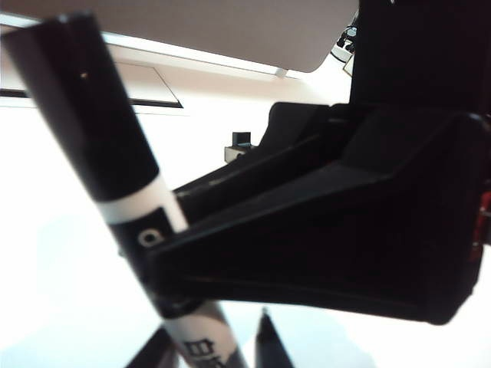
What lateral offset separates the marker @ column 60, row 55 from the gripper's fingertips? [centimeters] Tell me briefly. Estimate: 2.0 cm to the left.
